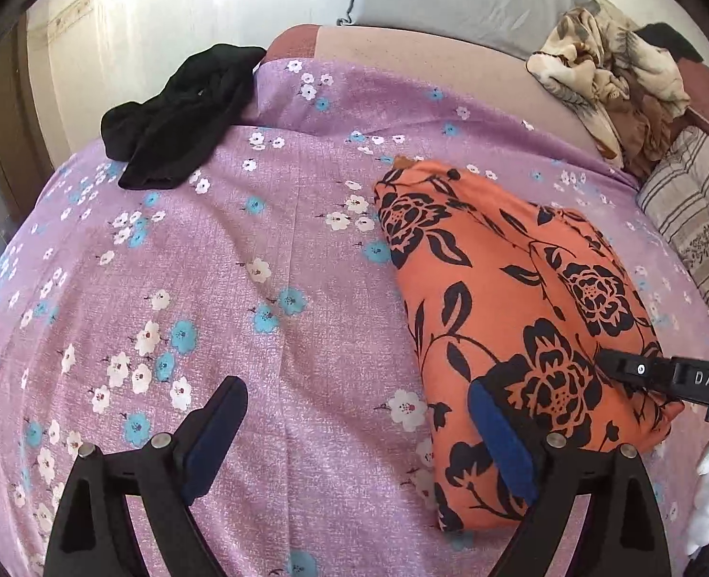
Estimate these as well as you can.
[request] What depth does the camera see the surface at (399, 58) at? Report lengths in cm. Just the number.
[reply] 35.8
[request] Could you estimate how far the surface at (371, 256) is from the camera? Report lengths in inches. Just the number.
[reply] 9.3
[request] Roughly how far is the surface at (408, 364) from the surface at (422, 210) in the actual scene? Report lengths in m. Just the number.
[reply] 0.102
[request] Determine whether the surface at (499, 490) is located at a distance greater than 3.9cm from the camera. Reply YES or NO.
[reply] YES.
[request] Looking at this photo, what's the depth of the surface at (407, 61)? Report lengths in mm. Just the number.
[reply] 359
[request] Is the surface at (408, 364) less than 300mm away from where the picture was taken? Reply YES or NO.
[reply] YES.
